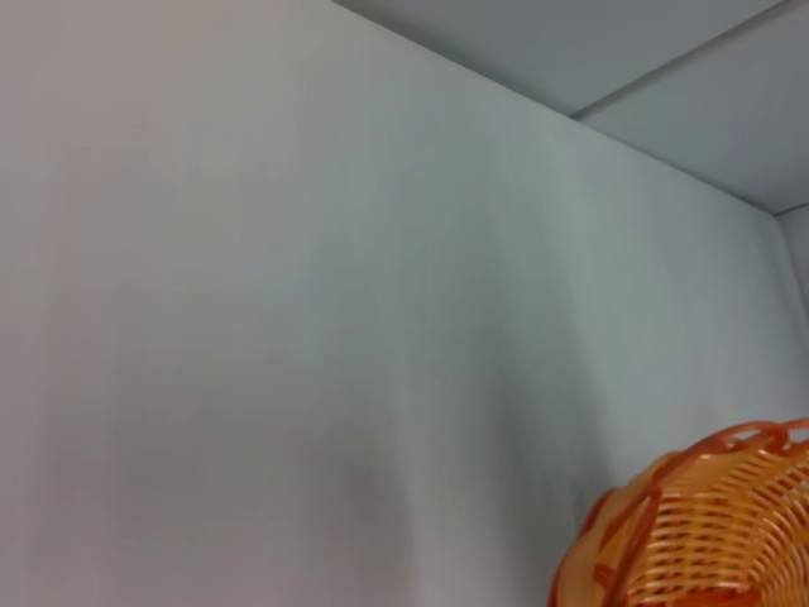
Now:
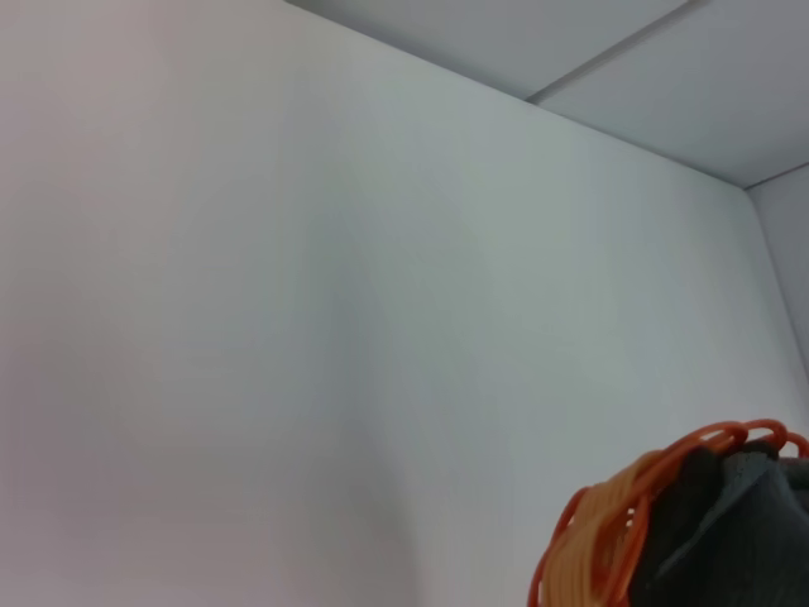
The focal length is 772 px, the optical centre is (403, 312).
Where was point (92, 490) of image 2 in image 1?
[173, 461]
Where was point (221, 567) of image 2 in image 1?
[286, 543]
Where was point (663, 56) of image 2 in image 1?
[707, 79]
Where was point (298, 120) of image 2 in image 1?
[364, 124]
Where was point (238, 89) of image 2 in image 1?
[310, 91]
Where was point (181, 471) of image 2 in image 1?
[252, 449]
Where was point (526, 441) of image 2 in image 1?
[567, 446]
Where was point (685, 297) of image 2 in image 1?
[718, 317]
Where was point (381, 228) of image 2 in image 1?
[436, 230]
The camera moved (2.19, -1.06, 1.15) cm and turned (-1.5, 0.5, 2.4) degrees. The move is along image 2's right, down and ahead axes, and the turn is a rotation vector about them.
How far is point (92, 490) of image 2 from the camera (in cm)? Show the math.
Same point in image 1: (173, 461)
Lens distortion: small
With the camera's turn undone = (173, 461) rotated by (1.5, -0.5, -2.4) degrees = (173, 450)
Disparity in x = 173 - 92 = 81 px
Pixels from centre = 173 - 403 = -230 px
Depth = (focal length * move right - pixels from centre * move ahead) / disparity = (772 * 2.19 - (-230) * 1.15) / 81 = (1690.68 - (-264.5)) / 81 = 1955.18 / 81 = 24.1 cm
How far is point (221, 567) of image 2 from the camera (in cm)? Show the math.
Same point in image 1: (286, 543)
Lens distortion: small
With the camera's turn undone = (286, 543) rotated by (1.5, -0.5, -2.4) degrees = (289, 526)
Disparity in x = 289 - 221 = 68 px
Pixels from centre = 289 - 403 = -114 px
Depth = (focal length * move right - pixels from centre * move ahead) / disparity = (772 * 2.19 - (-114) * 1.15) / 68 = (1690.68 - (-131.1)) / 68 = 1821.78 / 68 = 26.8 cm
